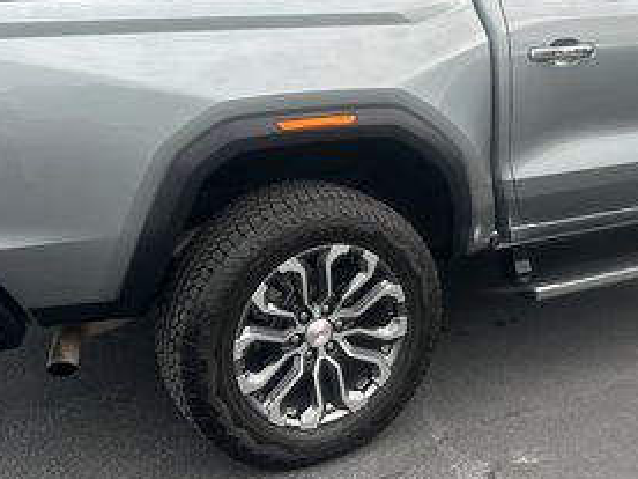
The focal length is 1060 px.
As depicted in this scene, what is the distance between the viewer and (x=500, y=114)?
3527mm

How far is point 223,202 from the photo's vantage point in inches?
134

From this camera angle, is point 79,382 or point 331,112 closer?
point 331,112

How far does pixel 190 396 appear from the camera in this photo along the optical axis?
3.16 meters

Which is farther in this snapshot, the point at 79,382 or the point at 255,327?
the point at 79,382

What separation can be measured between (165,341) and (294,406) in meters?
0.48

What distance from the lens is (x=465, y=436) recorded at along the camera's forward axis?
3613 millimetres

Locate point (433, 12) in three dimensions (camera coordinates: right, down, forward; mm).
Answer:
(371, -737, 3401)

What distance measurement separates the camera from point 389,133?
3.29 meters

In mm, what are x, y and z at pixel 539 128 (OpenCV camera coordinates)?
(767, -385, 3628)

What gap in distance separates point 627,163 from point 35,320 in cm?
211

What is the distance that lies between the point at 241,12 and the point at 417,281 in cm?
100

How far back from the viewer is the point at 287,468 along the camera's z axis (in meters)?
3.38

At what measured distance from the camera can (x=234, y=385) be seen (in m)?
3.21

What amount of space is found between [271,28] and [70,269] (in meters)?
0.89

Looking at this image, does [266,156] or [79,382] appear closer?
[266,156]

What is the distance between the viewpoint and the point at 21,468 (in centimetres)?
357

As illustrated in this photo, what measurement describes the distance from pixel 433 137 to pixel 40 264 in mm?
1237

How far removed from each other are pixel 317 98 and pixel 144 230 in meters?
0.63

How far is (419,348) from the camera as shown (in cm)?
349

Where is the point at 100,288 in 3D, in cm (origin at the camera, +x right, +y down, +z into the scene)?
(-61, 13, 311)
